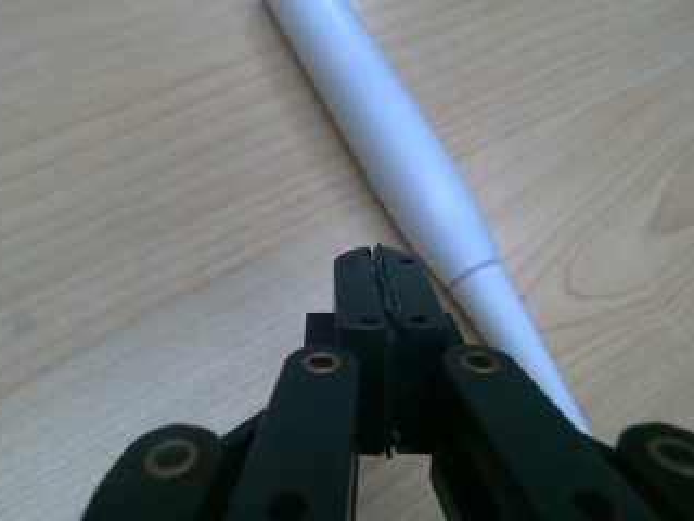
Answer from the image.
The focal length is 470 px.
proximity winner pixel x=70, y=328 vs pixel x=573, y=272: pixel x=70, y=328
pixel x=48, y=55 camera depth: 7 inches
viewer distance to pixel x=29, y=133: 6 inches
